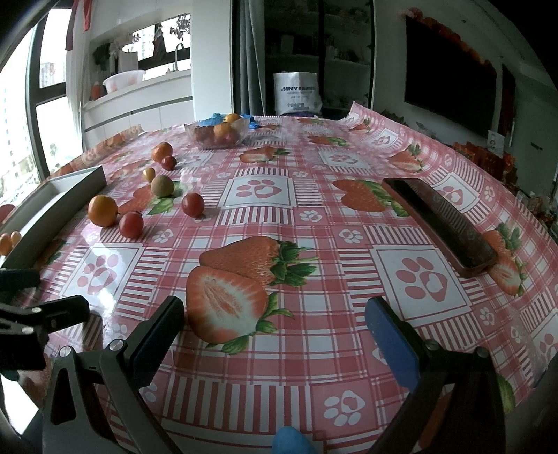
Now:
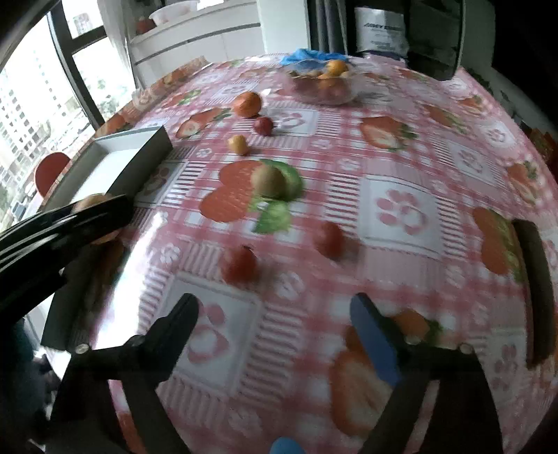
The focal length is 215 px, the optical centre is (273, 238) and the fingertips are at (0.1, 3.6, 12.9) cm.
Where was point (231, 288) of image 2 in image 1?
[126, 243]
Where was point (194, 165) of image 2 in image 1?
[119, 191]
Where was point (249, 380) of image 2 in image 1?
[125, 297]
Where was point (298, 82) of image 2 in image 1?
[198, 133]
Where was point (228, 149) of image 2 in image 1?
[143, 180]
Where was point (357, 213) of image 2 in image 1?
[221, 196]
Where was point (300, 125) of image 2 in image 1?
[196, 161]
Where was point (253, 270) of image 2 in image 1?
[141, 231]
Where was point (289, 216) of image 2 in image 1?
[172, 204]
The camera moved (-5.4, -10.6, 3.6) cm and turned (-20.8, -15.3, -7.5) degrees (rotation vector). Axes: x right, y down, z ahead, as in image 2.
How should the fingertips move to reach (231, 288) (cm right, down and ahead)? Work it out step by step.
In image 1: (126, 243)
Lens distortion: large, but it mostly cancels out here
With the camera's turn undone = (126, 243) rotated by (20.8, 15.3, 7.5) degrees = (198, 152)
Parallax in y = 152 - 288 = -136 px
Pixels from centre = 152 - 238 = -86 px
Depth = (focal length · move down - pixels from centre · move ahead) / parallax = (215 · (-10.6) - (-86) · 3.6) / (-136) = (-2279 - (-309.6)) / (-136) = -1969.4 / (-136) = 14.5 cm
Right of the camera = (x - centre x) · depth / focal length = (231 - 273) · 14.5 / 215 = -2.8 cm
Down from the camera = (y - centre y) · depth / focal length = (288 - 238) · 14.5 / 215 = 3.4 cm
Offset = (right, down, depth) - fingertips = (-2.8, 3.4, 14.5) - (0.1, 3.6, 12.9) = (-2.9, -0.2, 1.6) cm
Between the fingers? no
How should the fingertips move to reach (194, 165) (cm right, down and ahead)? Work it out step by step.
In image 1: (119, 191)
Lens distortion: too large to triangulate
Depth by eye ≈ 21.6 cm
Right of the camera ≈ -8.7 cm
Down from the camera ≈ -8.1 cm
Offset = (right, down, depth) - fingertips = (-8.7, -8.1, 21.6) - (0.1, 3.6, 12.9) = (-8.8, -11.7, 8.7) cm
Between the fingers? no
